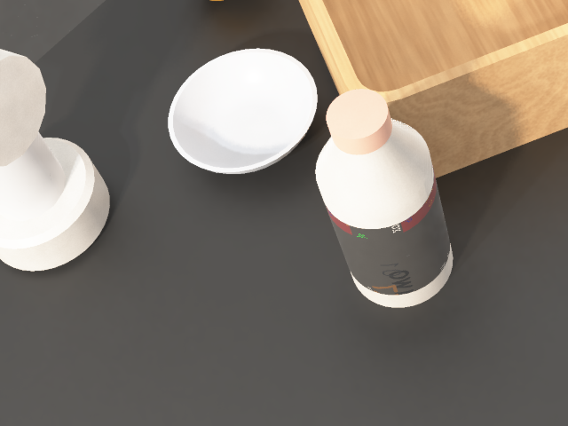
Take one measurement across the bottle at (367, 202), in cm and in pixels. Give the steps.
Real size ≈ 5.7 cm
Edge pixels: (329, 215), (435, 180)
Size in pixels = √((435 − 329)² + (215 − 180)²) = 112 px
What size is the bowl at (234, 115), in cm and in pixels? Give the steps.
Real size ≈ 9.5 cm
Edge pixels: (174, 146), (312, 77)
Size in pixels = √((312 − 174)² + (146 − 77)²) = 154 px
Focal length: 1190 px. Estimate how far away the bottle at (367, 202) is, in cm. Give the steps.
Distance from the camera = focal length × real size / size in pixels = 1190 × 5.7 / 112 = 60.6 cm
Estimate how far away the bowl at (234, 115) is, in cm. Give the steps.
Distance from the camera = focal length × real size / size in pixels = 1190 × 9.5 / 154 = 73.4 cm
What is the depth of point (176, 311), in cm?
70.0
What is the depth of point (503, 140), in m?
0.698
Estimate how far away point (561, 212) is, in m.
0.676
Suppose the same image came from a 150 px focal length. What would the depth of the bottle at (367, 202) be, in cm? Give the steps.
Distance from the camera = focal length × real size / size in pixels = 150 × 5.7 / 112 = 7.6 cm
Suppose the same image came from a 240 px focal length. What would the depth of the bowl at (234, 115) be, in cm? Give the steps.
Distance from the camera = focal length × real size / size in pixels = 240 × 9.5 / 154 = 14.8 cm
